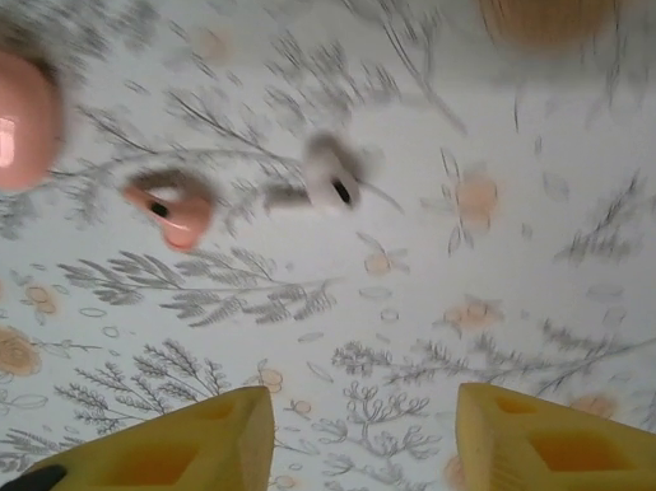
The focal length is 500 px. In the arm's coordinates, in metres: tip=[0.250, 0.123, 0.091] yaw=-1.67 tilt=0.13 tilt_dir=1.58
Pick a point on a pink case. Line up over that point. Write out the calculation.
Pink case: pixel (3, 102)
Spot straight below the gripper: (393, 217)
Gap right in the image ≈ -0.111 m
Gap up in the image ≈ 0.042 m
Image right, in the arm's axes = (cos(yaw), sin(yaw)) = (cos(-1.67), sin(-1.67)) = (-0.099, -0.995)
Image up, in the arm's axes = (-sin(yaw), cos(yaw)) = (0.995, -0.099)
Move = gap right · image right + gap up · image up = -0.111 · (-0.099, -0.995) + 0.042 · (0.995, -0.099) = (0.053, 0.106) m
New position = tip + move = (0.250, 0.123) + (0.053, 0.106) = (0.303, 0.229) m
Distance to move = √(0.053² + 0.106²) = 0.119 m
Already lined up (within 0.02 m)? 0.119 ≥ 0.02, so no
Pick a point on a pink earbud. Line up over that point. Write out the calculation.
Pink earbud: pixel (184, 220)
Spot straight below the gripper: (393, 217)
Gap right in the image ≈ -0.067 m
Gap up in the image ≈ 0.002 m
Image right, in the arm's axes = (cos(yaw), sin(yaw)) = (cos(-1.67), sin(-1.67)) = (-0.099, -0.995)
Image up, in the arm's axes = (-sin(yaw), cos(yaw)) = (0.995, -0.099)
Move = gap right · image right + gap up · image up = -0.067 · (-0.099, -0.995) + 0.002 · (0.995, -0.099) = (0.009, 0.066) m
New position = tip + move = (0.250, 0.123) + (0.009, 0.066) = (0.259, 0.189) m
Distance to move = √(0.009² + 0.066²) = 0.067 m
Already lined up (within 0.02 m)? 0.067 ≥ 0.02, so no
